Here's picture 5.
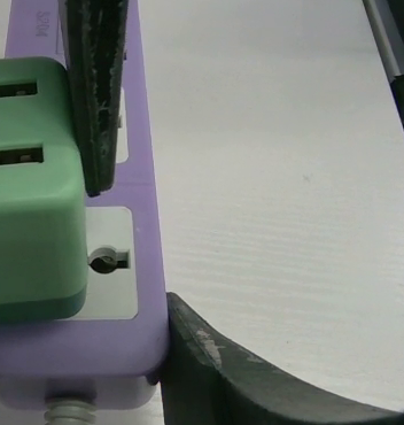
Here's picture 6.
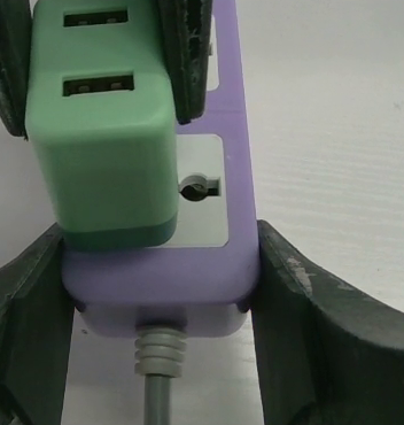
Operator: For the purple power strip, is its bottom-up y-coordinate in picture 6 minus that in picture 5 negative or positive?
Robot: positive
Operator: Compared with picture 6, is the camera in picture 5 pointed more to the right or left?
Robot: right
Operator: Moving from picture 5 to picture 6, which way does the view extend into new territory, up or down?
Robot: down
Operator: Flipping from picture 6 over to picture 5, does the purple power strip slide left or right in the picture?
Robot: left
